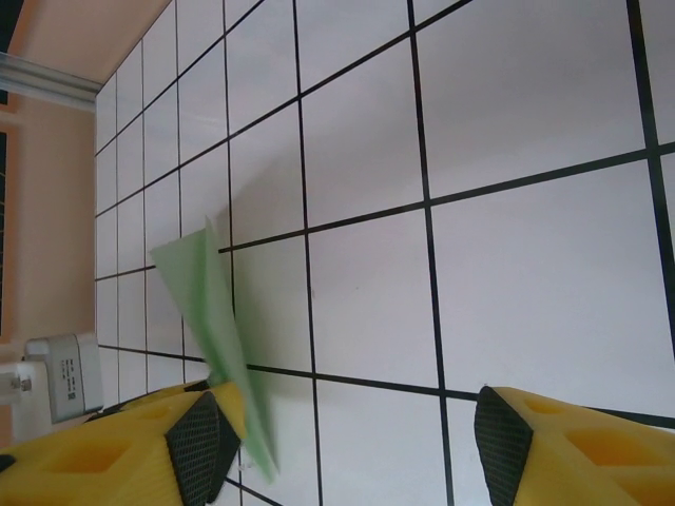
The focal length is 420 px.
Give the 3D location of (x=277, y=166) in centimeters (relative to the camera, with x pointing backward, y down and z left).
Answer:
(-32.1, -7.0, 4.6)

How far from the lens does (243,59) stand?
0.360 m

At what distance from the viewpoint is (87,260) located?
26.43 inches

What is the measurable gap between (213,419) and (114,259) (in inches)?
22.70

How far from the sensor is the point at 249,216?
0.346 metres

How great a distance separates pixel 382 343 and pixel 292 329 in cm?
8.3

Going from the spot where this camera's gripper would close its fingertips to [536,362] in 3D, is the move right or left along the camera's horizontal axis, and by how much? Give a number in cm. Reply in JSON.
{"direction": "right", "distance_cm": 8.6}

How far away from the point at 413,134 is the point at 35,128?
2.242 ft

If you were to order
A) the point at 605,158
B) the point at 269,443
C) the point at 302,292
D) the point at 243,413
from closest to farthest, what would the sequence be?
the point at 605,158 → the point at 243,413 → the point at 302,292 → the point at 269,443

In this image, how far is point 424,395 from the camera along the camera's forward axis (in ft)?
0.733

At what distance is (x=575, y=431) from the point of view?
69 mm

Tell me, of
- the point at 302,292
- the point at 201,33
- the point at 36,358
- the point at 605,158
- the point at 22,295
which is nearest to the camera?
the point at 605,158

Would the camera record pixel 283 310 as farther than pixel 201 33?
No

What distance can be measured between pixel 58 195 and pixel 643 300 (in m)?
0.762

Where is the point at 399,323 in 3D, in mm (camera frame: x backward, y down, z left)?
(-237, 37, -35)

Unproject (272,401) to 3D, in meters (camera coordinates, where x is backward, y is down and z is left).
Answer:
(-0.318, 0.110, 0.049)

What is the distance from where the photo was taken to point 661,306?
153 millimetres

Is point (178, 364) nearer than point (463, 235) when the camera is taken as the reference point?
No

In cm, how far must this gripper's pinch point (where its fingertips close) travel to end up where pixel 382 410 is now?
16.2

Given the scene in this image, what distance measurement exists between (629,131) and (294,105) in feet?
0.708

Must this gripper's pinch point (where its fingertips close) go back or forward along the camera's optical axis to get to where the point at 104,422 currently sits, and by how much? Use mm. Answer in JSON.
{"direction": "back", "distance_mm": 18}

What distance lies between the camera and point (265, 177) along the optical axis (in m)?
0.333

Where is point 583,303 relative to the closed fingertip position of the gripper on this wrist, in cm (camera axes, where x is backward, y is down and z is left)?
(-7.8, -1.6, -10.0)

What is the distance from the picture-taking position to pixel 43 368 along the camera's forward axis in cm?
20.9

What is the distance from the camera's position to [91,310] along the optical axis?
665 mm

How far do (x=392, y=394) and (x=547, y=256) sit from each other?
0.376 feet

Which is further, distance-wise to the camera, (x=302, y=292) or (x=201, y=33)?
(x=201, y=33)
